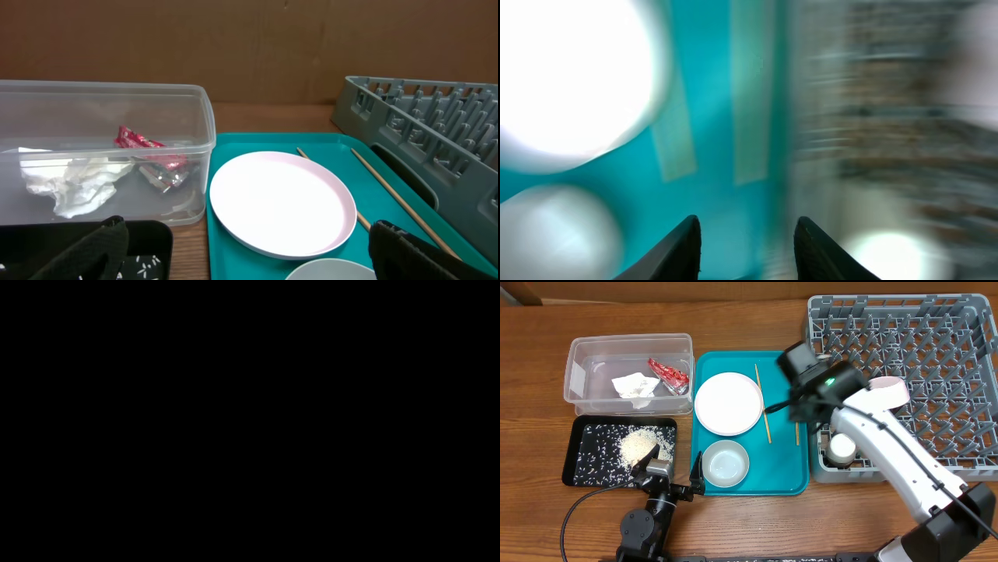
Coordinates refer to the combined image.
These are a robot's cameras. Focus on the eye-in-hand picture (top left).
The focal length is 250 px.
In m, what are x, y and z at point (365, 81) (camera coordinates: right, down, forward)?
(0.264, -0.136, 0.574)

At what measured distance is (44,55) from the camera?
19.84 inches

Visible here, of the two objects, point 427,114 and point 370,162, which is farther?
point 427,114

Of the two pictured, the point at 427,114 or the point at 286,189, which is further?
the point at 427,114

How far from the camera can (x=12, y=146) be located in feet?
1.21

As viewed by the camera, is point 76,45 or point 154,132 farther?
point 76,45

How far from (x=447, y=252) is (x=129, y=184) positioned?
0.37m

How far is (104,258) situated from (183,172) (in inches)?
6.99

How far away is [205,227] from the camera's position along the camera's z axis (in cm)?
29.5

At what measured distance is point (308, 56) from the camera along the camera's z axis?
60.2cm

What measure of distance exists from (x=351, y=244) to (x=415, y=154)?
19.4cm

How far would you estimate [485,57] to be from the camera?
696mm

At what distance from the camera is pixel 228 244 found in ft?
0.90

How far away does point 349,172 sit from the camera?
41.7cm

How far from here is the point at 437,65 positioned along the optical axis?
26.84 inches

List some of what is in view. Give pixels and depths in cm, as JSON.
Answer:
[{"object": "teal tray", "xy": [233, 249], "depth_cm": 27.1}]

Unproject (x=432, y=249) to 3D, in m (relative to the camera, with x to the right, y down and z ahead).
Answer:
(0.050, 0.030, 0.069)

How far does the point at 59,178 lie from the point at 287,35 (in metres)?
0.51
